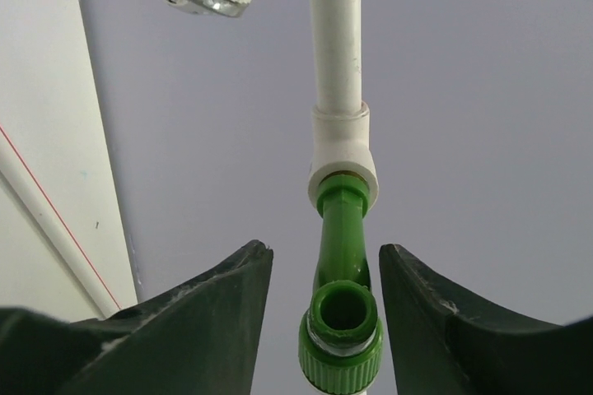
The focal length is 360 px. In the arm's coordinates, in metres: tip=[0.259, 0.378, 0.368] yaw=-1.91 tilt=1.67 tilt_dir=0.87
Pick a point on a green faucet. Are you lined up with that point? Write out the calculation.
Green faucet: pixel (340, 272)
Spot straight below the gripper: (324, 239)
Offset right in the image ≈ 0.016 m
Offset up in the image ≈ -0.016 m
Image right, in the arm's axes = (cos(yaw), sin(yaw)) = (cos(-1.91), sin(-1.91)) = (-0.333, -0.943)
Image up, in the arm's axes = (-sin(yaw), cos(yaw)) = (0.943, -0.333)
Move = offset right × image right + offset up × image up = 0.016 × (-0.333, -0.943) + (-0.016) × (0.943, -0.333) = (-0.020, -0.010) m
Target = tip + move = (0.259, 0.378) + (-0.020, -0.010) = (0.239, 0.368) m
Distance to move = √((-0.020)² + (-0.010)²) = 0.022 m
Lined up (within 0.02 m)? 0.022 ≥ 0.02, so no
